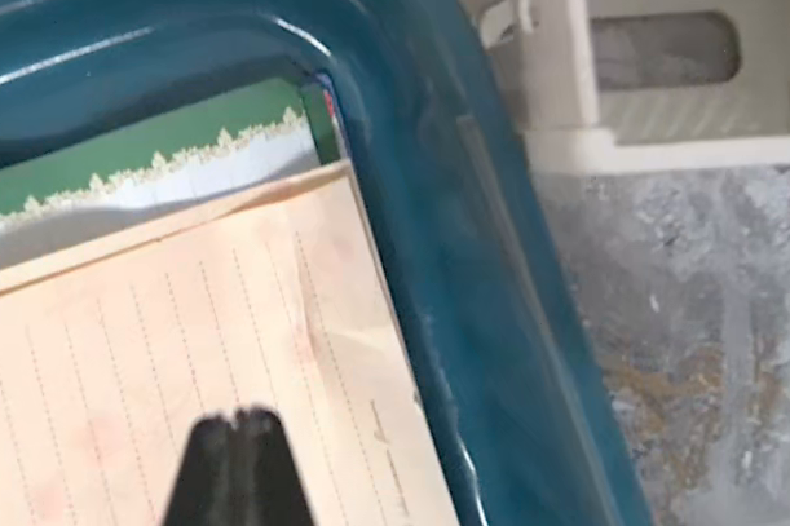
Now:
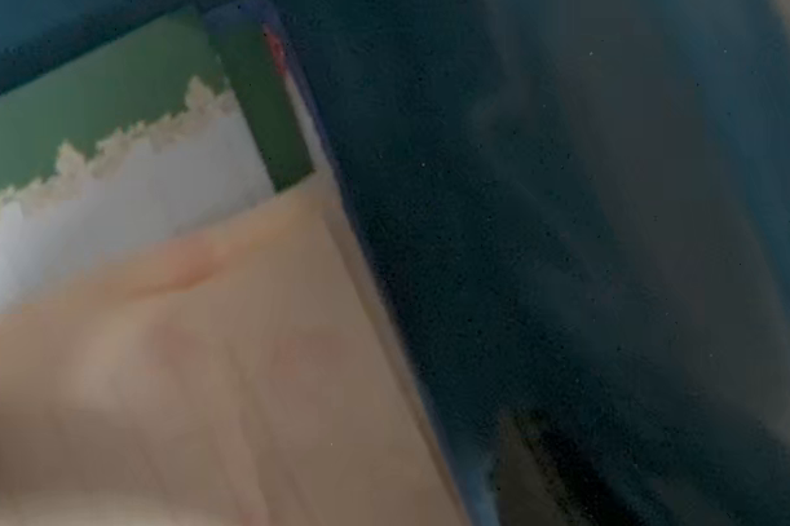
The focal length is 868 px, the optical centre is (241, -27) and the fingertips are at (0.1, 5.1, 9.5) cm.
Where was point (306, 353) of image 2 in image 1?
[333, 247]
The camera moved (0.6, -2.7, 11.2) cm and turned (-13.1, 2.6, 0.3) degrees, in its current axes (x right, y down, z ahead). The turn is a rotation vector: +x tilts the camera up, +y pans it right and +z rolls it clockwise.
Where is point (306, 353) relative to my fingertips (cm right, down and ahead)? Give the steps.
Match in image 1: (333, 247)
Lens distortion: small
Without the rotation = (333, 247) rotated by (13.1, -2.6, -0.3) degrees = (291, 39)
Disparity in y = 39 − 353 = -314 px
Pixels from centre = 39 − (-27) = 66 px
Depth = (focal length × move down − pixels from centre × move ahead) ÷ disparity = (868 × (-2.7) − 66 × 11.2) ÷ (-314) = (-2343.6 − 739.2) ÷ (-314) = -3082.8 ÷ (-314) = 9.8 cm
Right of the camera ≈ 0.7 cm
Down from the camera ≈ 4.0 cm
Offset = (right, down, depth) − fingertips = (0.7, 4.0, 9.8) − (0.1, 5.1, 9.5) = (0.6, -1.1, 0.3) cm
Between the fingers? maybe
